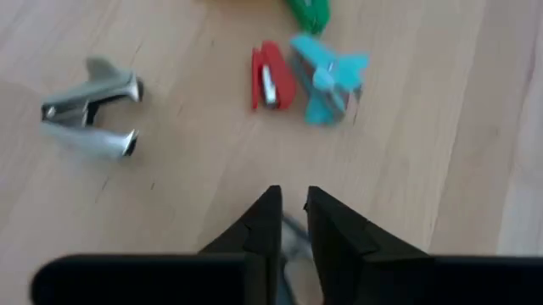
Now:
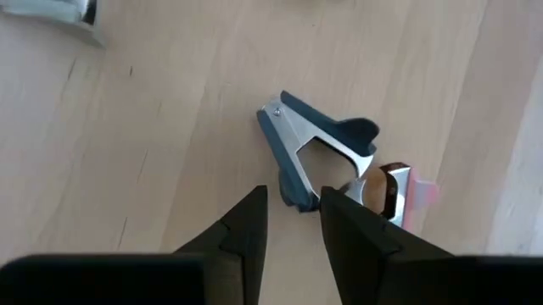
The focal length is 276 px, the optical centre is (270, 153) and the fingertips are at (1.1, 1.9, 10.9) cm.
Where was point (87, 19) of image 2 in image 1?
[127, 153]
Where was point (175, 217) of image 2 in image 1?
out of view
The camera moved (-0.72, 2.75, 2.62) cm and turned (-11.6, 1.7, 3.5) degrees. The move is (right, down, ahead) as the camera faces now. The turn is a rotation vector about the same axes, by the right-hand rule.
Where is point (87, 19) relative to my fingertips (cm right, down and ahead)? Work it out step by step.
Match in image 1: (127, 153)
Lens distortion: small
Without the rotation = (127, 153) rotated by (11.6, -1.7, -3.5) degrees = (112, 105)
Disparity in y = 105 - 19 = 86 px
Pixels from centre = 105 - 153 = -48 px
Depth = (focal length * move down - pixels from centre * move ahead) / disparity = (276 * 2.75 - (-48) * 2.62) / 86 = (759 - (-125.76)) / 86 = 884.76 / 86 = 10.3 cm
Right of the camera = (x - centre x) * depth / focal length = (87 - 270) * 10.3 / 276 = -6.8 cm
Down from the camera = (y - centre y) * depth / focal length = (19 - 153) * 10.3 / 276 = -5.0 cm
Offset = (right, down, depth) - fingertips = (-6.8, -5.0, 10.3) - (1.1, 1.9, 10.9) = (-7.9, -6.9, -0.6) cm
Between the fingers? no
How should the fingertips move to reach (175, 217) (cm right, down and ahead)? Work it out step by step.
Match in image 1: out of view, so can't triangulate
Estimated depth ~ 13.4 cm
Right of the camera = (x - centre x) * depth / focal length = (175 - 270) * 13.4 / 276 = -4.6 cm
Down from the camera = (y - centre y) * depth / focal length = (217 - 153) * 13.4 / 276 = 3.1 cm
Offset = (right, down, depth) - fingertips = (-4.6, 3.1, 13.4) - (1.1, 1.9, 10.9) = (-5.7, 1.2, 2.5) cm
Between the fingers? no
